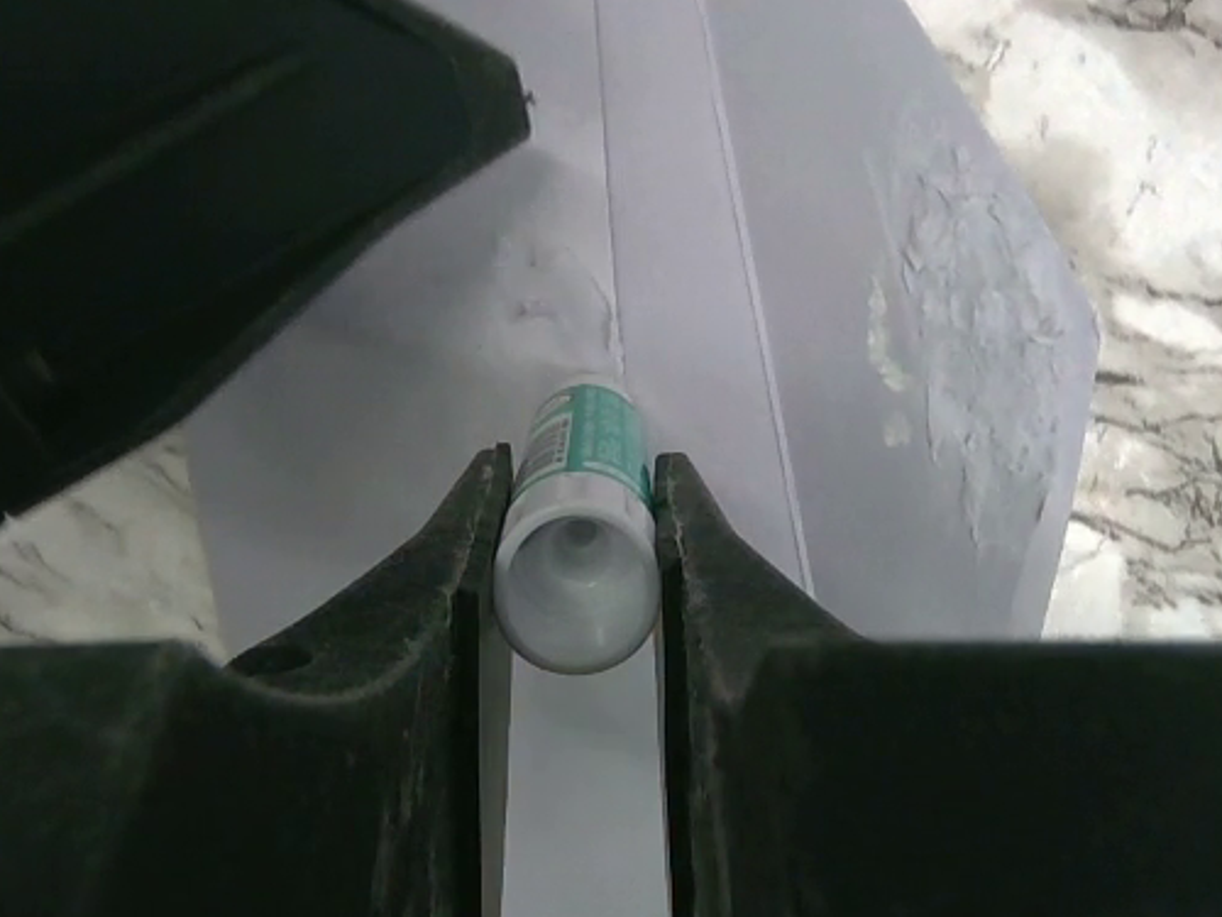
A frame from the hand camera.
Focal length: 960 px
width (the glue stick) - 1.8cm
the glue stick camera distance - 11.5cm
